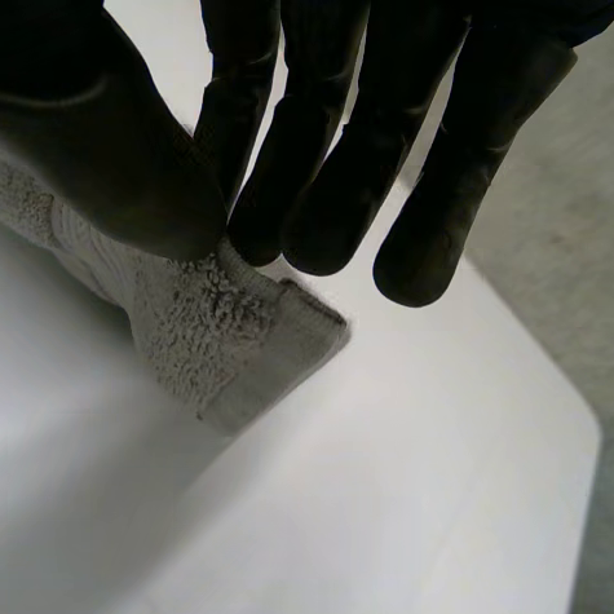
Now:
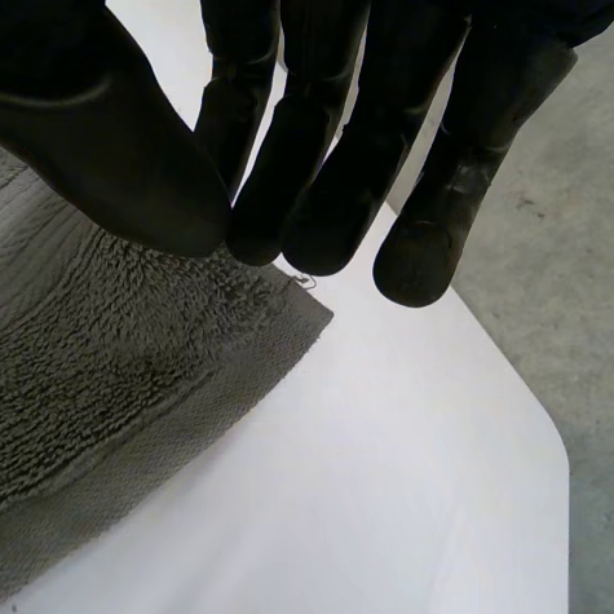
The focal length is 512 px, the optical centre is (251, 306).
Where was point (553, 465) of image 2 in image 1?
[584, 435]
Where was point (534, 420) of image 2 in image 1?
[570, 402]
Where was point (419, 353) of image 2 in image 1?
[474, 344]
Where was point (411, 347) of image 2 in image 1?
[469, 339]
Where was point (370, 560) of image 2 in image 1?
[440, 447]
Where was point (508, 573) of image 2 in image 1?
[536, 484]
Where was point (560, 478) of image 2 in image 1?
[590, 445]
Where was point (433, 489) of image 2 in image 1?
[482, 423]
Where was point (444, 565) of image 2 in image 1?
[488, 465]
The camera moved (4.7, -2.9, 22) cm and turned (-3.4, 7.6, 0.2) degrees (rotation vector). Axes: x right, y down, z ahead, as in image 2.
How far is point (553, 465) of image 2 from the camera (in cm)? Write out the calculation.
In image 1: (584, 435)
Lens distortion: small
With the camera's turn undone = (584, 435) rotated by (3.4, -7.6, -0.2) degrees = (492, 394)
Parallax in y = 394 − 465 = -71 px
Pixels from centre = 394 − 306 = 88 px
Depth = (focal length × move down − pixels from centre × move ahead) / parallax = (512 × (-2.9) − 88 × 22) / (-71) = (-1484.8 − 1936) / (-71) = -3420.8 / (-71) = 48.2 cm
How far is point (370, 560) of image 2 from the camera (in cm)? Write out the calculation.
In image 1: (440, 447)
Lens distortion: small
With the camera's turn undone = (440, 447) rotated by (3.4, -7.6, -0.2) degrees = (364, 410)
Parallax in y = 410 − 560 = -150 px
Pixels from centre = 410 − 306 = 104 px
Depth = (focal length × move down − pixels from centre × move ahead) / parallax = (512 × (-2.9) − 104 × 22) / (-150) = (-1484.8 − 2288) / (-150) = -3772.8 / (-150) = 25.2 cm
